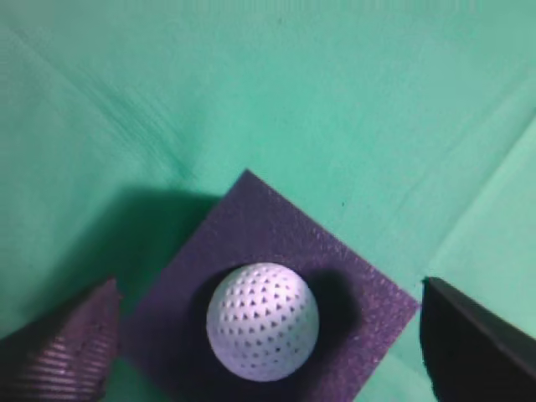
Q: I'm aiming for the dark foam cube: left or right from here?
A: Right
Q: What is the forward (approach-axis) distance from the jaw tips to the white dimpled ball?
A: ~0.8cm
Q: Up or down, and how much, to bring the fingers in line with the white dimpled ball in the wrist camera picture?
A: Down by 2.6cm
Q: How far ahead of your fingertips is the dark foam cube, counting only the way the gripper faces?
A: ~2.8cm
